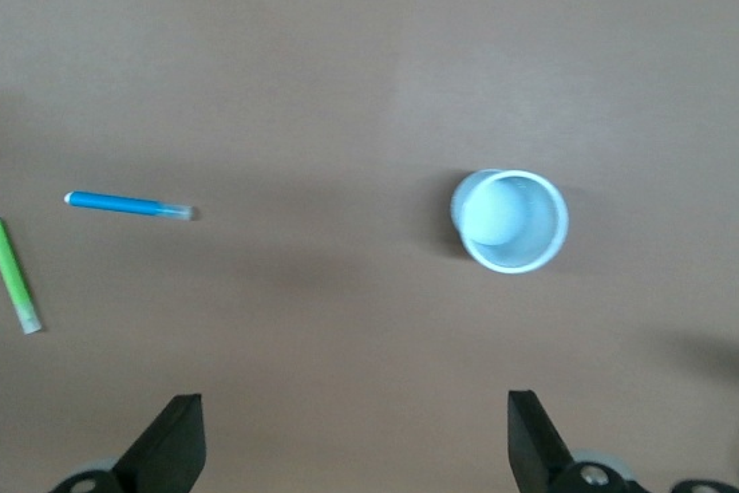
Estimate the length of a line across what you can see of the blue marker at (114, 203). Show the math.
Actual span ≈ 13.5 cm
Endpoints: (65, 197), (193, 214)
Apparent span = √((193 - 65)² + (214 - 197)²) = 129 px
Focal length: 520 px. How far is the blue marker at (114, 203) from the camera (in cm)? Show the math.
Depth = focal length × actual span / apparent span = 520 × 13.5 / 129 = 54.4 cm
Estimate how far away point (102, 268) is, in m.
0.559
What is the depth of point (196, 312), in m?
0.563
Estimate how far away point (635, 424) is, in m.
0.563
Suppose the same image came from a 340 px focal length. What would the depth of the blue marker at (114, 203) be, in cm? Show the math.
Depth = focal length × actual span / apparent span = 340 × 13.5 / 129 = 35.6 cm
